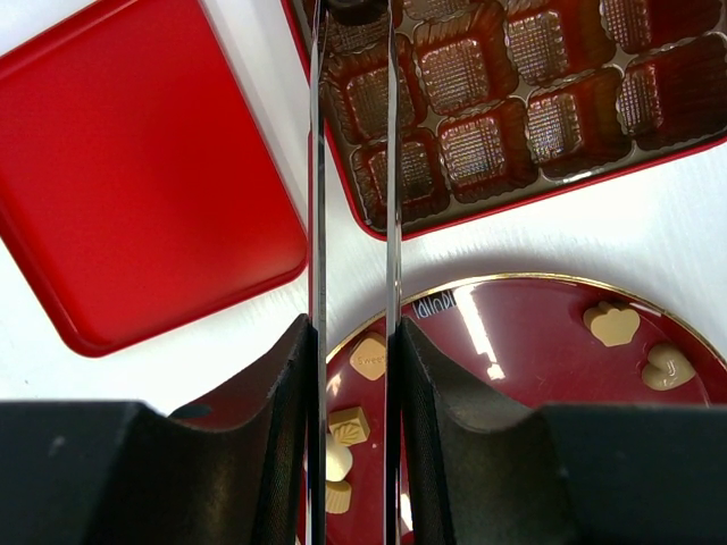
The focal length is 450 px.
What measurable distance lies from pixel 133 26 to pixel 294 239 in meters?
0.15

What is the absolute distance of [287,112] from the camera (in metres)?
0.26

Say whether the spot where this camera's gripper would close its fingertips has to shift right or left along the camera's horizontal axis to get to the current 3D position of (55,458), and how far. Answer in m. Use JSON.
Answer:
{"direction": "left", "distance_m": 0.019}

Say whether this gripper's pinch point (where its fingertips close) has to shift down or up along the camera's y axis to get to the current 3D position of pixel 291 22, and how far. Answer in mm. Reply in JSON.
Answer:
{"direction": "up", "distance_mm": 131}

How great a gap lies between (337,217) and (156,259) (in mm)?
125

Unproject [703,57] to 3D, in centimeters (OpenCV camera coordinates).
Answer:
(15.3, -9.8, 19.9)

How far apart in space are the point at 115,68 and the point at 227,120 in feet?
0.24

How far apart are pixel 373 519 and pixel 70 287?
27.1 centimetres

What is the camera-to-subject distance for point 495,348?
285 millimetres

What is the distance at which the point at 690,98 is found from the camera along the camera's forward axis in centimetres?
21.6

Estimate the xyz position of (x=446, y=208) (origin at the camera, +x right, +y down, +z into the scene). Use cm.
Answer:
(4.0, -3.2, 21.7)

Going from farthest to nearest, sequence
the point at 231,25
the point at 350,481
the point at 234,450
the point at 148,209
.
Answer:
the point at 350,481
the point at 148,209
the point at 231,25
the point at 234,450

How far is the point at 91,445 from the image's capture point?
0.03m

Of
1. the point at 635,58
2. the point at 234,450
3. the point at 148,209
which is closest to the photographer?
the point at 234,450

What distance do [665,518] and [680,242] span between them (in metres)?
0.29

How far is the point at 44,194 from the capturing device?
0.29 meters

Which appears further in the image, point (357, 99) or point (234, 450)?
point (357, 99)

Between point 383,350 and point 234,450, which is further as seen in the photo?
point 383,350

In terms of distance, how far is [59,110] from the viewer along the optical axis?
10.72 inches

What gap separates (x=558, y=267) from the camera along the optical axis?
10.65 inches

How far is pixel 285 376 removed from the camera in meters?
0.09

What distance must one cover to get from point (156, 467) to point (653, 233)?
0.29m

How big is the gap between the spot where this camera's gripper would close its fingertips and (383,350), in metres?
0.14

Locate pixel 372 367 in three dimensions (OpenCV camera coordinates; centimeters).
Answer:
(0.5, 5.9, 28.4)

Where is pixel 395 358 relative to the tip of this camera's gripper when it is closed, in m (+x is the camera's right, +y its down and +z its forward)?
(0.013, 0.006, -0.018)

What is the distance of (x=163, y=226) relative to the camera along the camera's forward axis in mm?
285

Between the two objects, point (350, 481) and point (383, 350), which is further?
point (350, 481)
